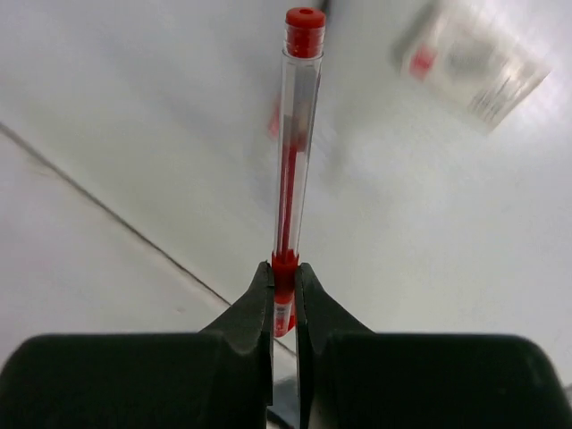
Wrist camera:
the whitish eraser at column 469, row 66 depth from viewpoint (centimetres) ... 14.5
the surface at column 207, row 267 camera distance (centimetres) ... 28.1
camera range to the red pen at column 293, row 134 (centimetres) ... 8.9
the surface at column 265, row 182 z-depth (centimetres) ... 22.1
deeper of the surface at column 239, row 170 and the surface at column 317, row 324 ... surface at column 239, row 170
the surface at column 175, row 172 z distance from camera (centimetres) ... 23.3
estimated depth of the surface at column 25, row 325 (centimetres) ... 41.8
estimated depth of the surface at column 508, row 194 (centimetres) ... 18.6
